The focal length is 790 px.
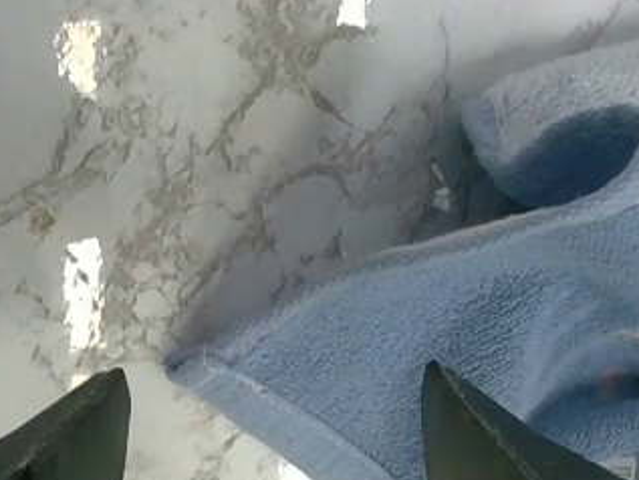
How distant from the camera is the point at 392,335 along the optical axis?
0.196m

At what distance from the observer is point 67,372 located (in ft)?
0.556

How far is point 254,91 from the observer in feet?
0.557

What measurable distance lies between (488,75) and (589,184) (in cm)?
3.8

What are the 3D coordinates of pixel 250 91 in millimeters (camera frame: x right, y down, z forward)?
(-15, -31, 169)

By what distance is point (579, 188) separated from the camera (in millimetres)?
208

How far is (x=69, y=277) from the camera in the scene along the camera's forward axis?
0.162 metres

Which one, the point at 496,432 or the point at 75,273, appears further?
the point at 75,273

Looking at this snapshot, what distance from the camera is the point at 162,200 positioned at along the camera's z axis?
16.7 cm

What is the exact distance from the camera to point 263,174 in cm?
17.9

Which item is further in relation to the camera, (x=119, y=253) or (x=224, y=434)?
(x=224, y=434)

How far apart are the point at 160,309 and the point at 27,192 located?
0.042m

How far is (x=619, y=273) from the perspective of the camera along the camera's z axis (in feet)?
0.673

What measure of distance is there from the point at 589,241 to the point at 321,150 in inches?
2.69

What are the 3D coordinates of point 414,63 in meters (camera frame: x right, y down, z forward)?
(0.022, -0.041, 0.190)

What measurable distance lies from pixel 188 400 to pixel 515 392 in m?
0.092

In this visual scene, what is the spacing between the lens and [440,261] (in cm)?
18.7

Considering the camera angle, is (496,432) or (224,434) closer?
(496,432)

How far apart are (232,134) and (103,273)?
0.133ft

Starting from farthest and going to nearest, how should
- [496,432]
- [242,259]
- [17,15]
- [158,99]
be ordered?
[242,259] → [158,99] → [17,15] → [496,432]

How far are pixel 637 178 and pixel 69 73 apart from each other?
0.127 m

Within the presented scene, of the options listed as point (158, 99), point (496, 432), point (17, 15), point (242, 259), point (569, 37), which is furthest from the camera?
point (569, 37)

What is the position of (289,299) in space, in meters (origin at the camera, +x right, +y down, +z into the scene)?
(-0.007, 0.014, 0.182)
